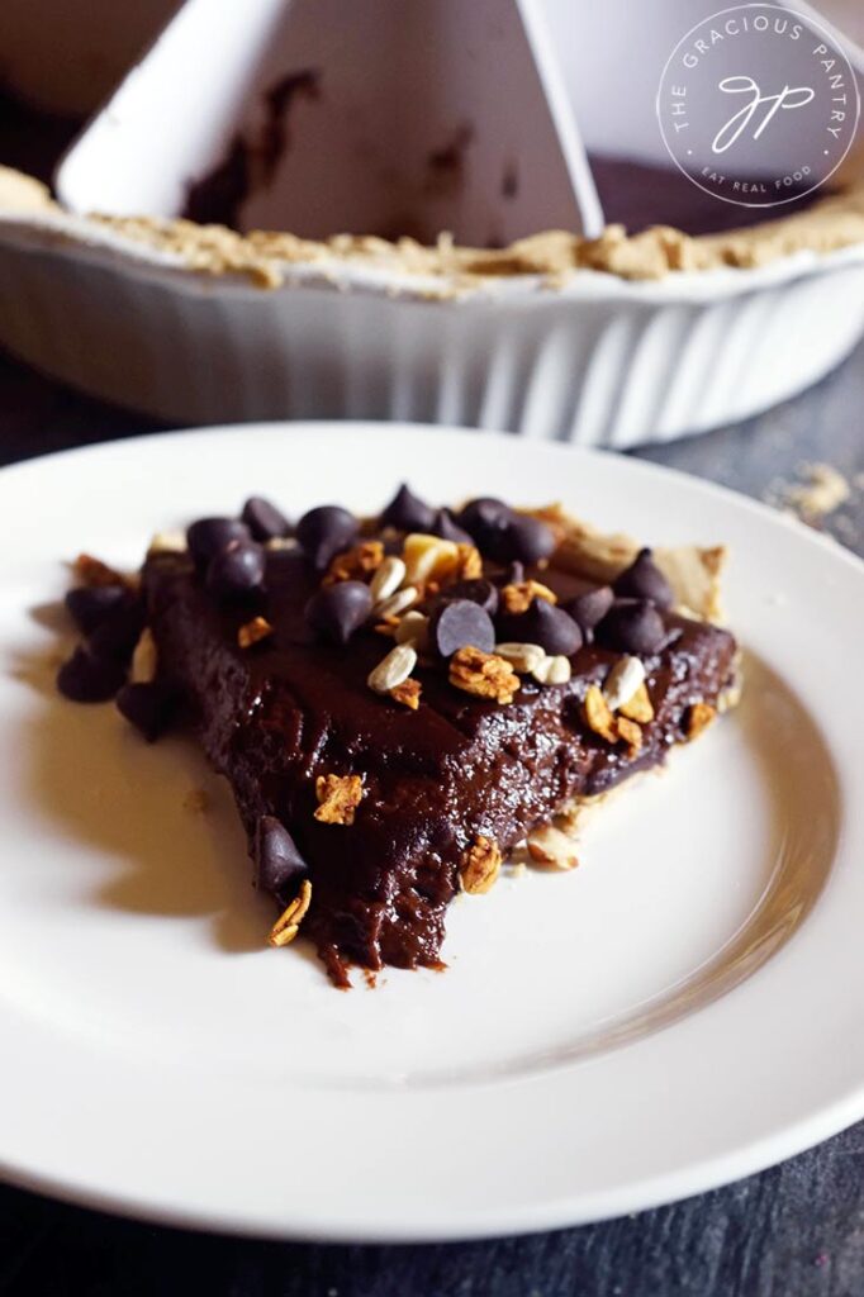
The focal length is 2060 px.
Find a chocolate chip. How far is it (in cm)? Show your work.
Position in the image: (542, 628)
Opposite edges: (498, 620), (582, 636)
Span in the image = √((582 - 498)² + (636 - 620)²) = 86 px
Real span ≈ 1.3 cm
Depth = focal length · real span / span in the image = 2060 · 1.3 / 86 = 31.1 cm
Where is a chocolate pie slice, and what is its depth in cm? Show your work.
Position in the image: (407, 695)
Opposite edges: (63, 690), (734, 685)
Span in the image = √((734 - 63)² + (690 - 685)²) = 671 px
Real span ≈ 10.0 cm
Depth = focal length · real span / span in the image = 2060 · 10.0 / 671 = 30.7 cm
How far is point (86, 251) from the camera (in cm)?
37.4
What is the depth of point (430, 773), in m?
0.291
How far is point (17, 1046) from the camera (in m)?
0.256
